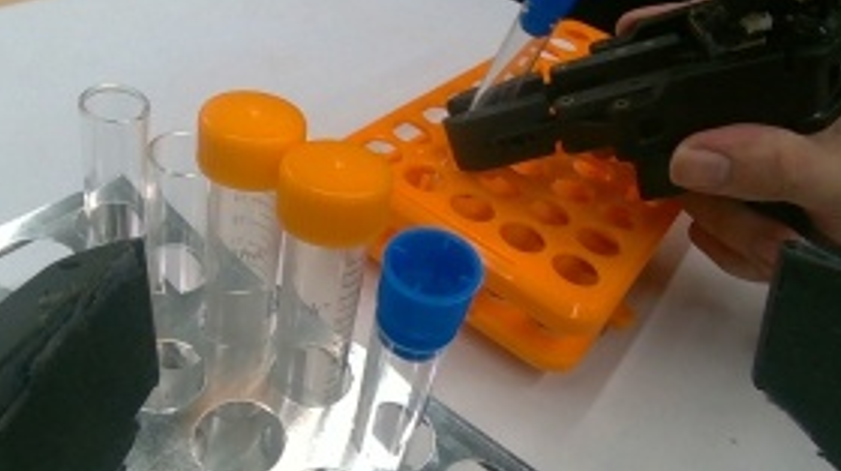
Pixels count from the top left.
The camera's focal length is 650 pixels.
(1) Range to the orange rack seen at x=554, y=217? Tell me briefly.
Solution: The orange rack seen at x=554, y=217 lies at roughly 26.1 centimeters from the camera.
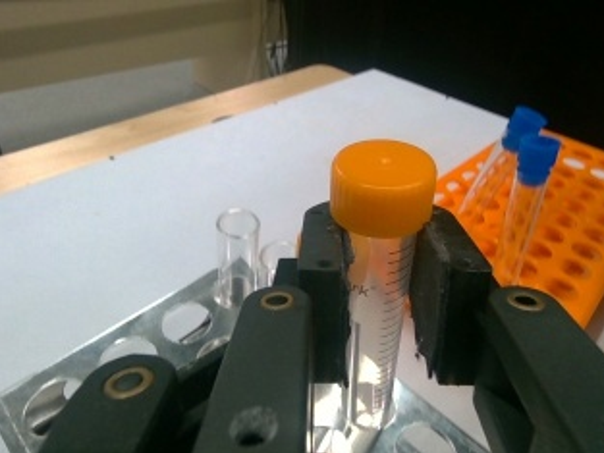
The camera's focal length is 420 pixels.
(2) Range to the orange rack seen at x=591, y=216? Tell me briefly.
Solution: The orange rack seen at x=591, y=216 lies at roughly 28.1 centimeters from the camera.
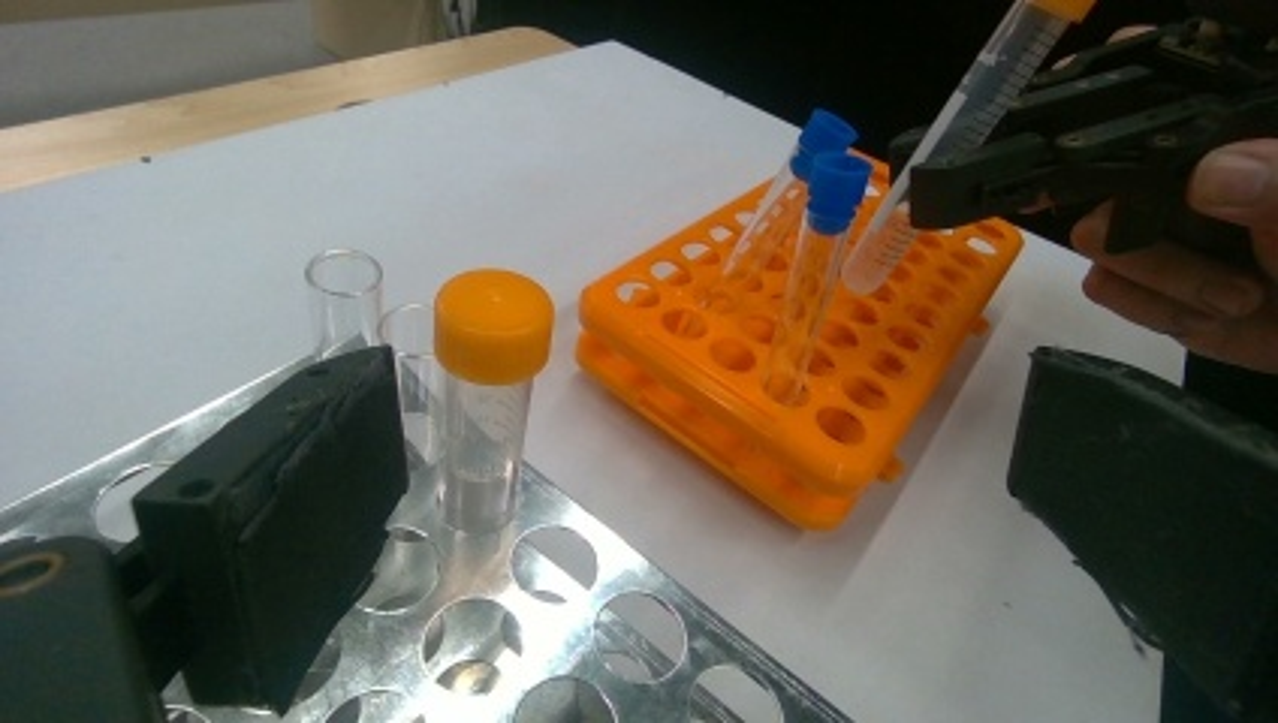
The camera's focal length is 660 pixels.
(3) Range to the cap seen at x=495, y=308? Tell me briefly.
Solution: The cap seen at x=495, y=308 lies at roughly 11.3 centimeters from the camera.
